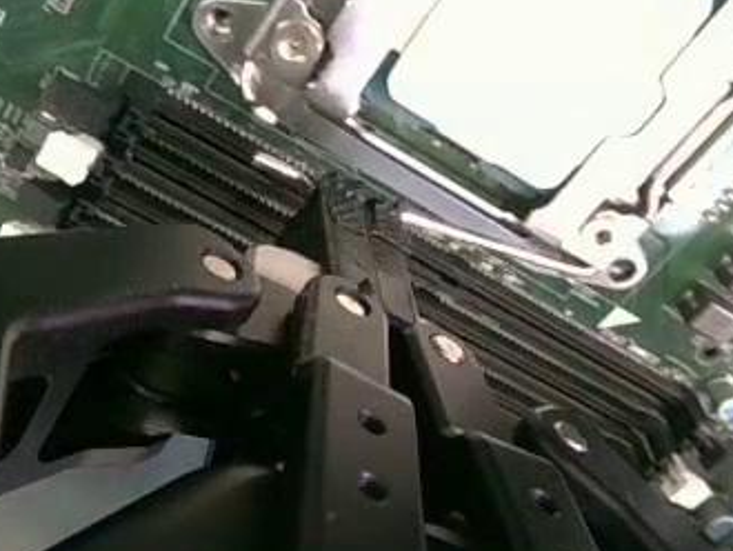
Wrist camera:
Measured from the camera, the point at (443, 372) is 12.0cm away.
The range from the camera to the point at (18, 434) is 8.8cm.
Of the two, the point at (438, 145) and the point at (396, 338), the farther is the point at (438, 145).
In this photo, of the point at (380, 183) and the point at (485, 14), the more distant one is the point at (380, 183).
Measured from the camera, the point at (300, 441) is 8.6cm away.
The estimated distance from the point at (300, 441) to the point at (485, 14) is 8.8cm.
